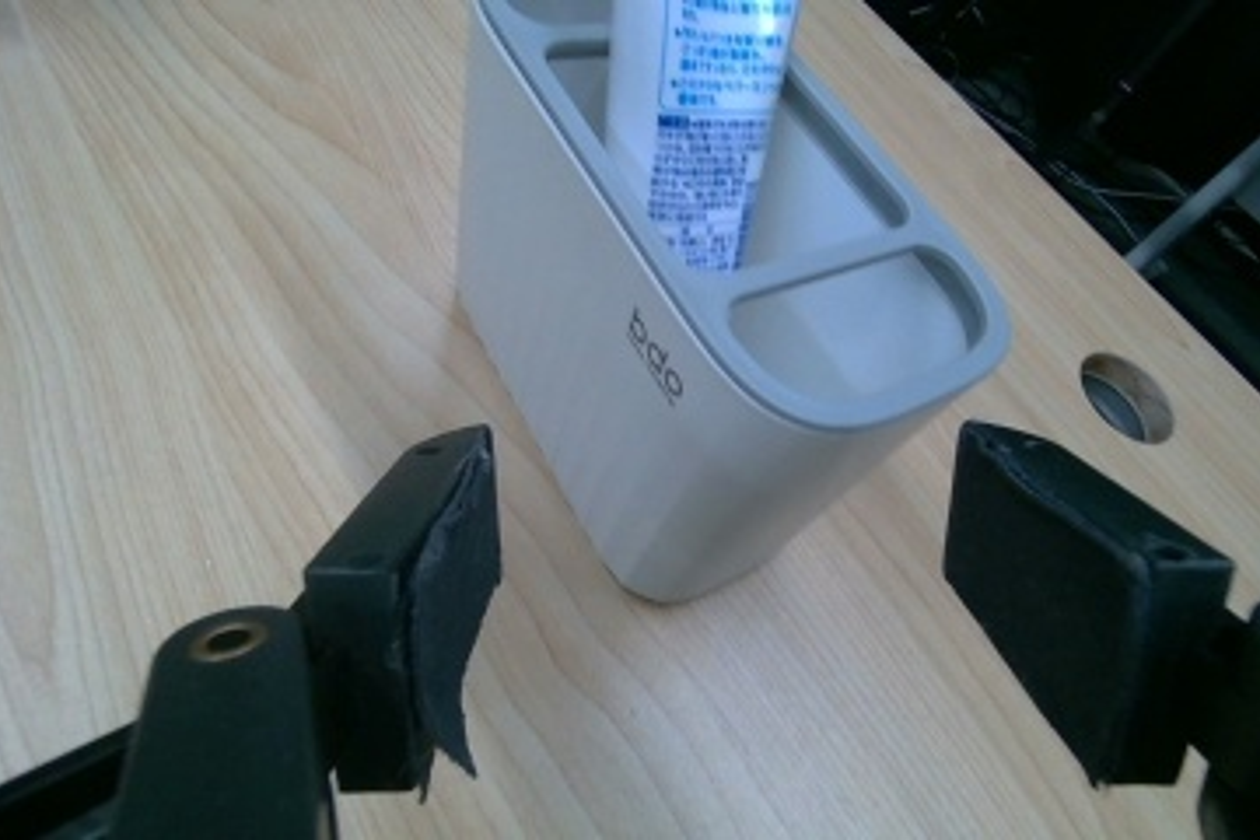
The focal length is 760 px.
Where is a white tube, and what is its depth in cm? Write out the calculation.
Position in the image: (701, 50)
Endpoints: (608, 124), (769, 136)
Span in the image = sqrt((769 - 608)^2 + (136 - 124)^2) = 161 px
Actual span: about 4.0 cm
Distance = focal length * actual span / span in the image = 760 * 4.0 / 161 = 18.9 cm
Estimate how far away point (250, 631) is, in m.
0.07
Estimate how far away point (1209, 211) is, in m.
1.44
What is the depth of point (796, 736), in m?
0.22
